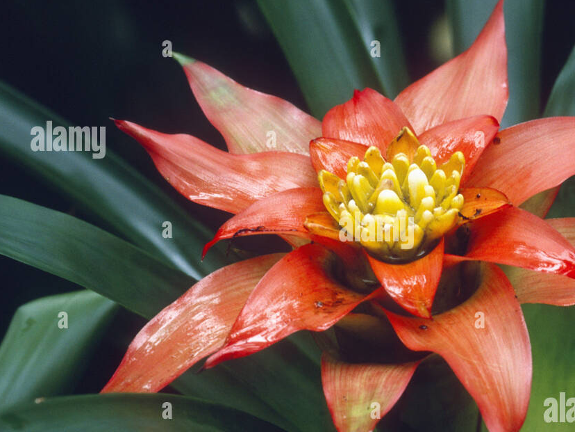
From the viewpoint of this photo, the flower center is 159 mm away.
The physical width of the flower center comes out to 26 mm.
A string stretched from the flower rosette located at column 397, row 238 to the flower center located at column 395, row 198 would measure 8 mm.
